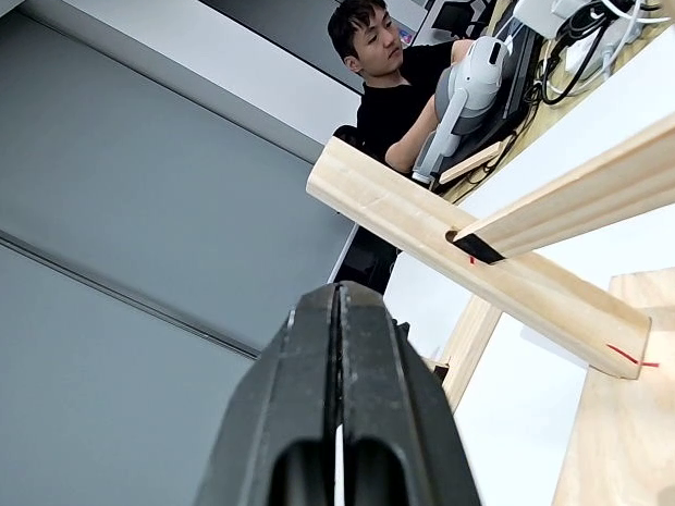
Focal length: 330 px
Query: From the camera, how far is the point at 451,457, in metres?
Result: 0.053
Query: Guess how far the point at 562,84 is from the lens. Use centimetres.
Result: 47.9
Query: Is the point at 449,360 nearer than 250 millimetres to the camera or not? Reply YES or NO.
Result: NO.
